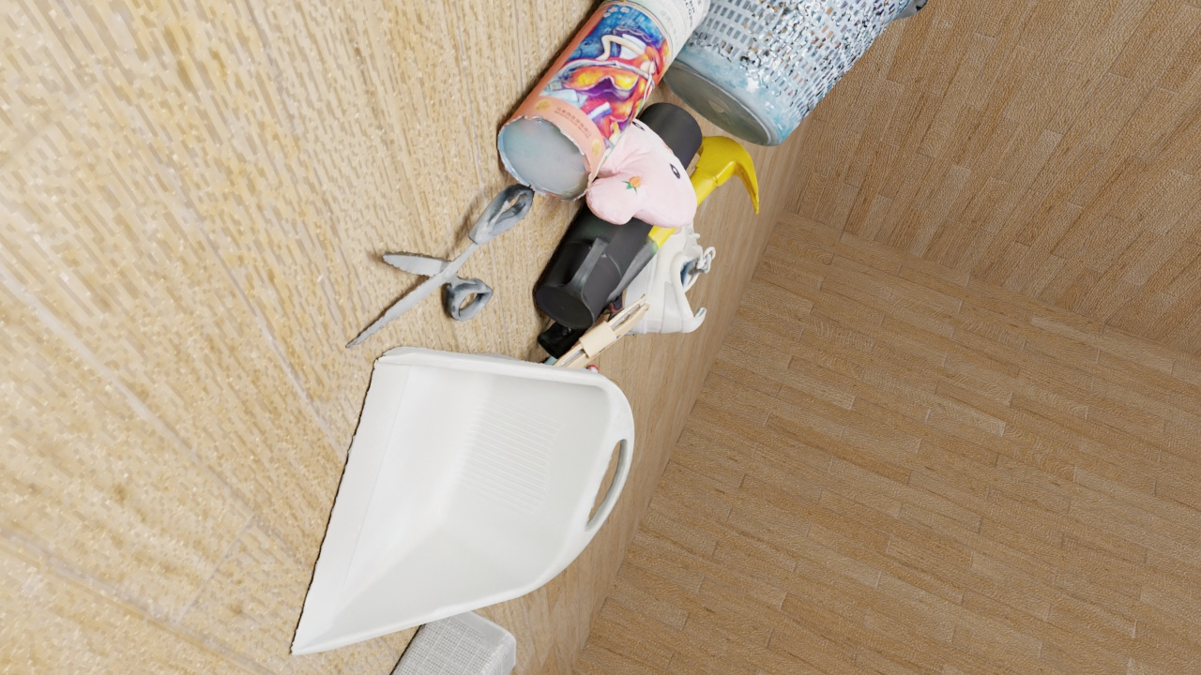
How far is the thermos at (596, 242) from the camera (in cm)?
80.2
